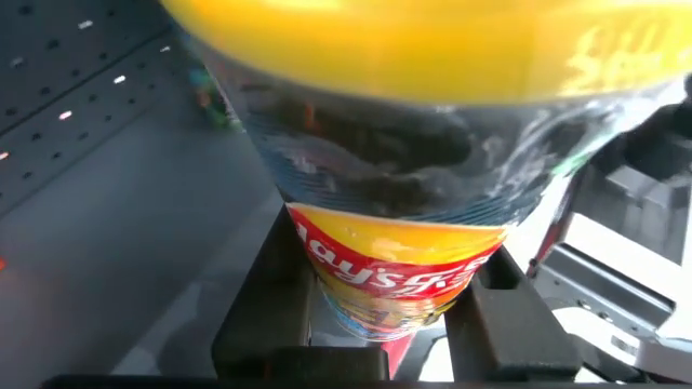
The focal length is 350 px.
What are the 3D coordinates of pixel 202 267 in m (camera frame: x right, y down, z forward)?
(-0.106, 0.052, 0.264)

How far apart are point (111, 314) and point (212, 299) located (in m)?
0.067

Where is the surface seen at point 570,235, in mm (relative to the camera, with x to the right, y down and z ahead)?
(279, 48, 442)

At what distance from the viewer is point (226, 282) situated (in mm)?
259

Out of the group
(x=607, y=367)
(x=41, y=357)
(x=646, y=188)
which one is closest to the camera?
(x=41, y=357)

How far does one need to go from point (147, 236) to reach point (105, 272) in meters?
0.037

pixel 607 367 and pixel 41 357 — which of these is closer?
pixel 41 357

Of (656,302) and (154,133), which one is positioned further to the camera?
(656,302)

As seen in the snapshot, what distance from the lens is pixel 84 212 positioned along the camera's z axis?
279 mm

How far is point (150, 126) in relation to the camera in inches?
12.87

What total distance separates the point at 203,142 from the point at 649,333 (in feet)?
1.777

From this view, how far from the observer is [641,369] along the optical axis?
38.6 centimetres

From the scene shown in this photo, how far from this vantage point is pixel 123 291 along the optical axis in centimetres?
25.1

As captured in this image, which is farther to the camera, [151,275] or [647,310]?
[647,310]

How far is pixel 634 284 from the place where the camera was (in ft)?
1.410

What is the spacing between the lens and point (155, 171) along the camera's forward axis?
0.304 meters

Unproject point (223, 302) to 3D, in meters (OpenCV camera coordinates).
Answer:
(-0.087, 0.075, 0.252)

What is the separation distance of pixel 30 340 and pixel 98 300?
0.042m

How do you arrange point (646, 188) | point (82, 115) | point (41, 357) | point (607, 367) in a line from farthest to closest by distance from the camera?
point (646, 188)
point (607, 367)
point (82, 115)
point (41, 357)

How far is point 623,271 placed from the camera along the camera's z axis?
432mm

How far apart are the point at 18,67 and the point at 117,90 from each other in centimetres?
6.8

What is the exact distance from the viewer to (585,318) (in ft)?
1.329

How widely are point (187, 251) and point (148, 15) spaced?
7.69 inches
